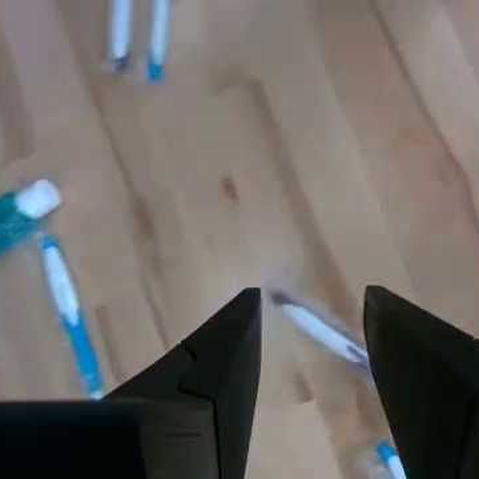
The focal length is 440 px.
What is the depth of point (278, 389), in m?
0.293
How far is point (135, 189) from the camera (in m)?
0.316
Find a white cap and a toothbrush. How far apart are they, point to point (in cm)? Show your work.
White cap: at (37, 198), depth ≈ 30.9 cm
Toothbrush: at (64, 294), depth ≈ 31.5 cm
Offset in the image plane ≈ 7.1 cm
Depth offset = 31.5 − 30.9 = 0.6 cm
Total distance = √(offset in the image plane² + depth offset²) = √(7.1² + 0.6²) = 7.1 cm
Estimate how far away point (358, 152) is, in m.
0.294
